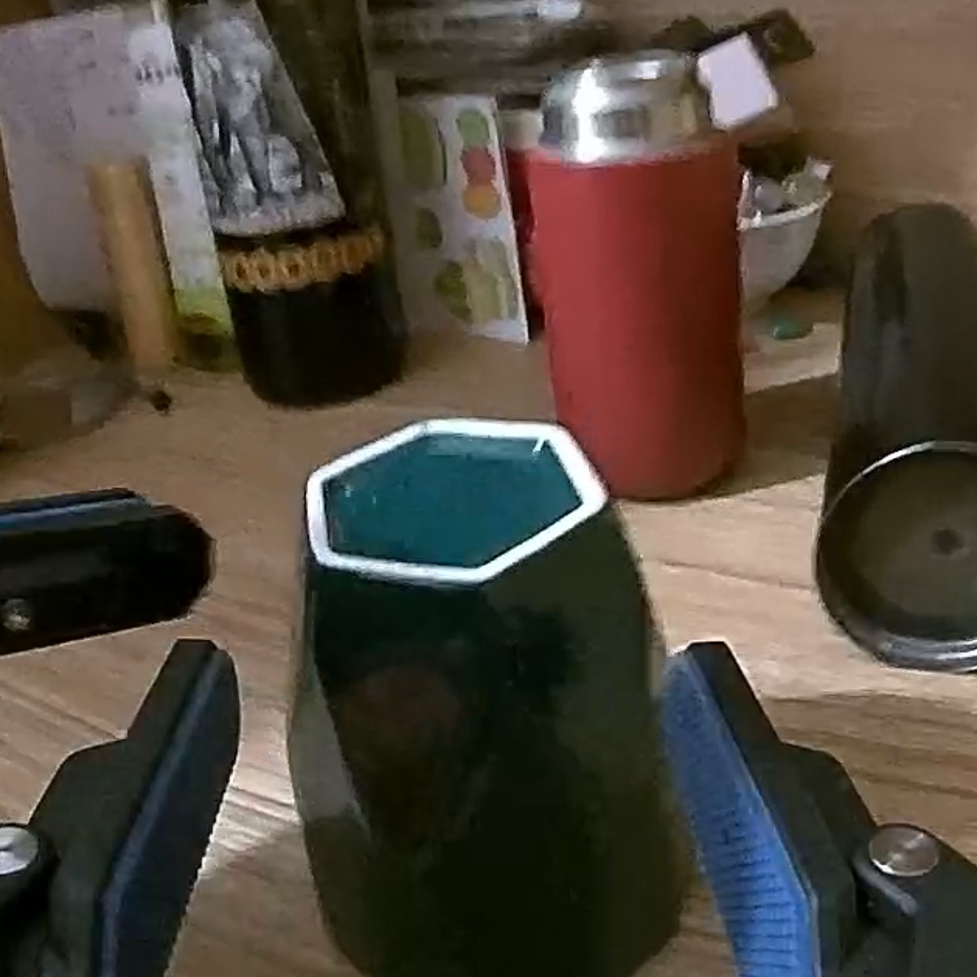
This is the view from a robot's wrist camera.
To widen the gap between the red flask and the black tumbler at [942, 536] by nudging only the black tumbler, which side of the black tumbler do you touch, right or left, in the camera's view? Left.
Suppose a coordinate system puts the red flask at a lower x than the black tumbler. Toward which image side, right or left, does x increase? Right.
